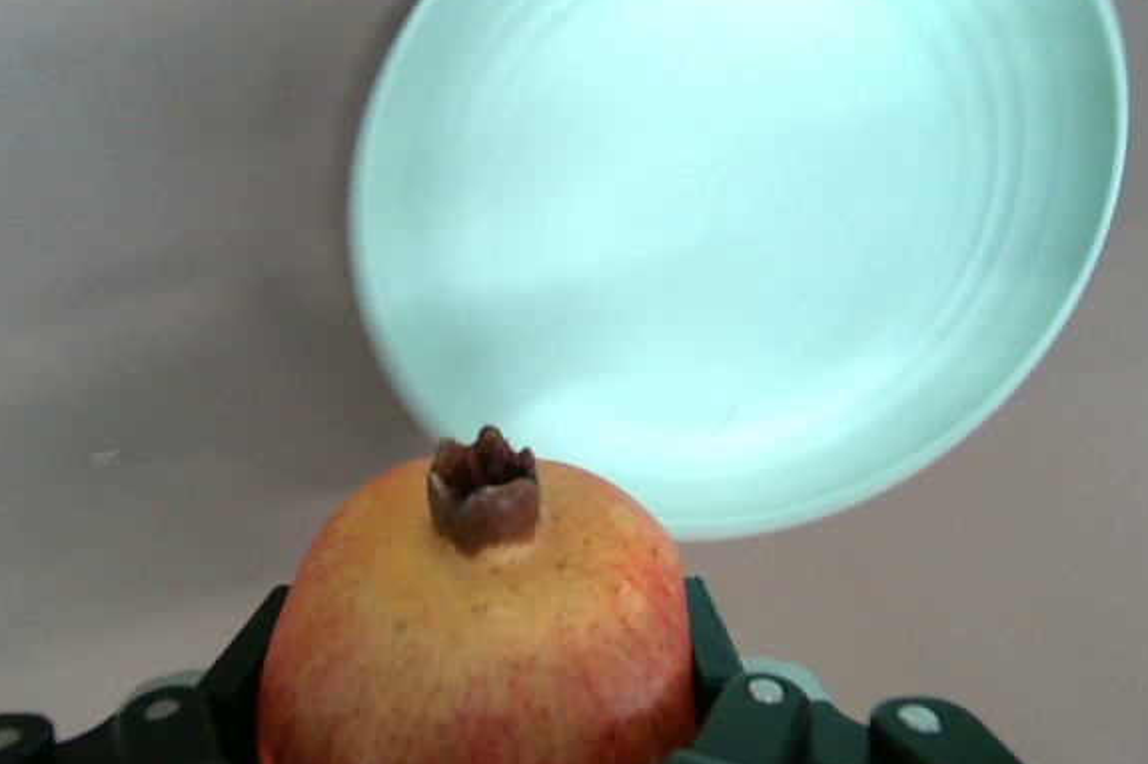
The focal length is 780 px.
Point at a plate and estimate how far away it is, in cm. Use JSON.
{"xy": [741, 144], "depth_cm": 23.2}
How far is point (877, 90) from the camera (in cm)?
22.6
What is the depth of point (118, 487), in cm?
28.7
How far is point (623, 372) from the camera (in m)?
0.27
